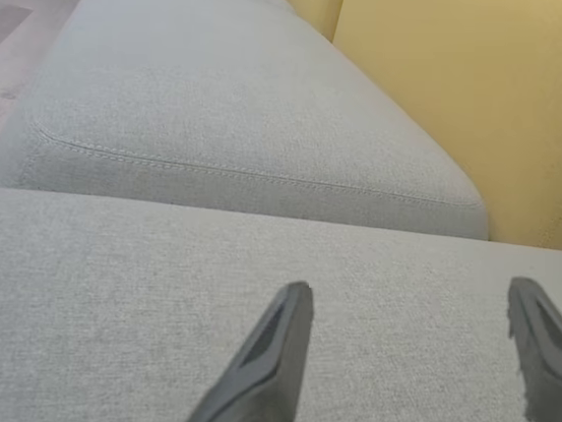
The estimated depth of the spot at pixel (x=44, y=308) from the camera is 24.4 cm.
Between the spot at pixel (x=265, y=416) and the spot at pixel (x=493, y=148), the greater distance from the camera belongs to the spot at pixel (x=493, y=148).
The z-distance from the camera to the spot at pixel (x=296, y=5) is 192.5 cm.
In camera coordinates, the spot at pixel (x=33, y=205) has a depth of 33.4 cm.
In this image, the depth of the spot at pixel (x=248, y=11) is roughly 119.3 cm.
